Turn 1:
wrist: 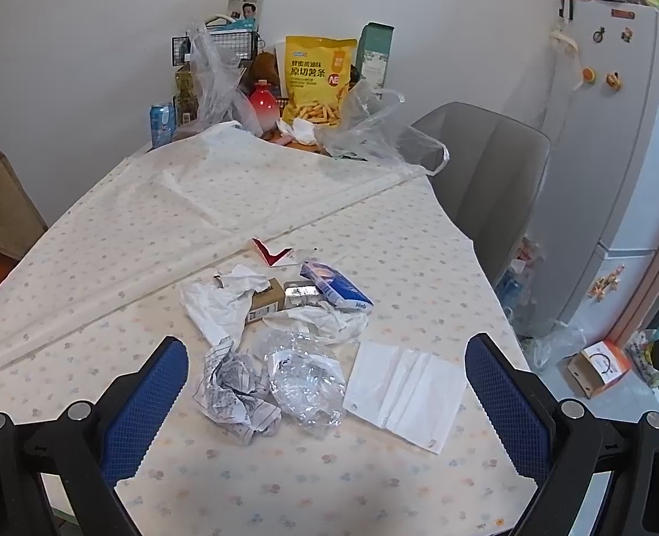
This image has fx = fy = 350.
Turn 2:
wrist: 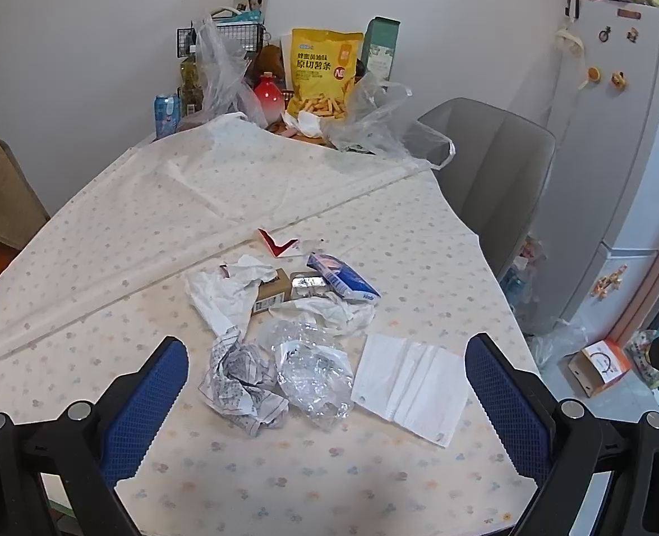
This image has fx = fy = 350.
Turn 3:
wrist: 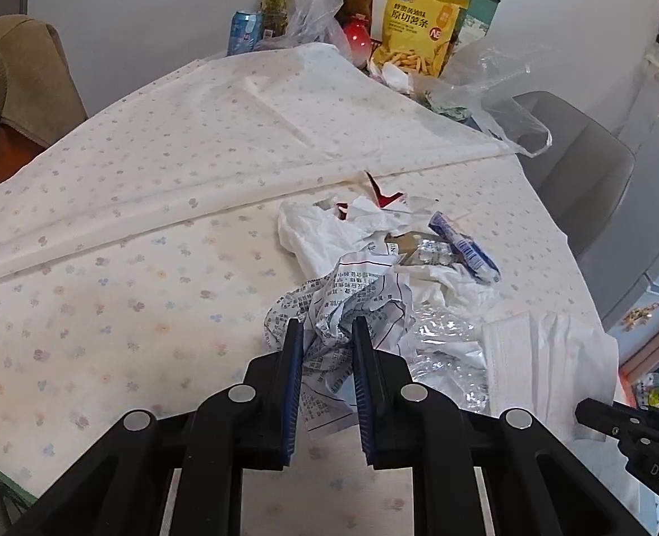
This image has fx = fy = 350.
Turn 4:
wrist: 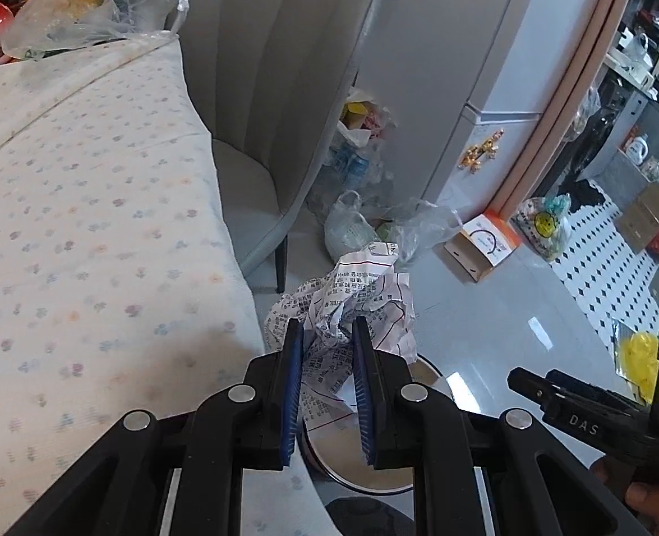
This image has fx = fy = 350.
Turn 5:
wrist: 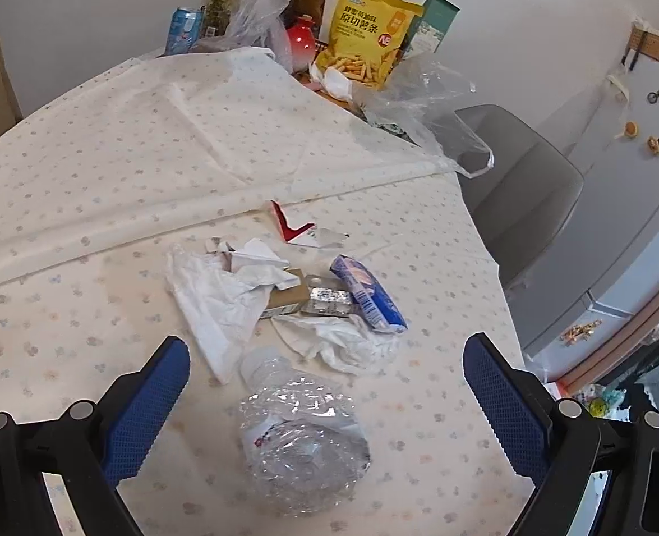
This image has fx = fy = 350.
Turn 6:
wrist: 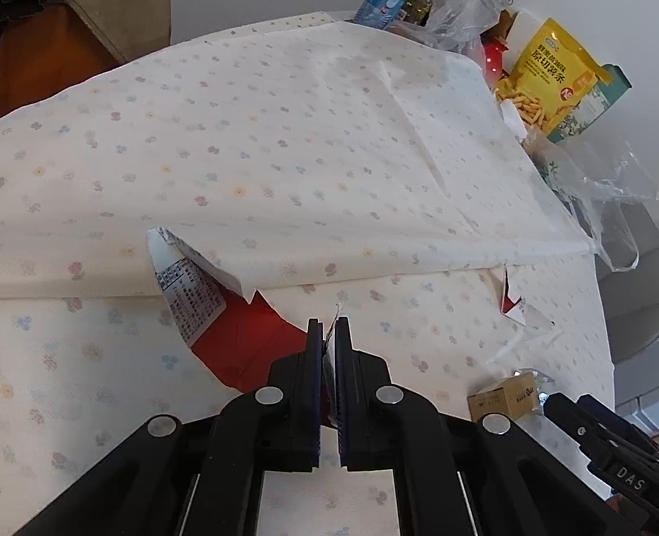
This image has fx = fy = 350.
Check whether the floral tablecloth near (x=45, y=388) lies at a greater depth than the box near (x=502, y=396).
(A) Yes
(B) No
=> (B)
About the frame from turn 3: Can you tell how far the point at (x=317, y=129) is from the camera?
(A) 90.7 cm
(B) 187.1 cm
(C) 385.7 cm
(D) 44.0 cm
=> (D)
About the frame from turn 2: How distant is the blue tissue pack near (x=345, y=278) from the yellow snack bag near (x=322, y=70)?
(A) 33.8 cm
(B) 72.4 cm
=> (B)
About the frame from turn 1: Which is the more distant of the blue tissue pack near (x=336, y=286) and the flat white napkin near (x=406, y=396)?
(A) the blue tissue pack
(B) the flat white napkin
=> (A)
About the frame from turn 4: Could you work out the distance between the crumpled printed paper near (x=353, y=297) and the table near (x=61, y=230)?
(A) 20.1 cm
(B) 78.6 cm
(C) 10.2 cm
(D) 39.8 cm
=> (A)
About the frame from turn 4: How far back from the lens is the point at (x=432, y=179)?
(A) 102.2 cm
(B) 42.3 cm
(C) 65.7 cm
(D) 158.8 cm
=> (A)
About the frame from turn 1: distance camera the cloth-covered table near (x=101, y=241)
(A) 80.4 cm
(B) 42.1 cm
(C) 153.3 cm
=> (B)
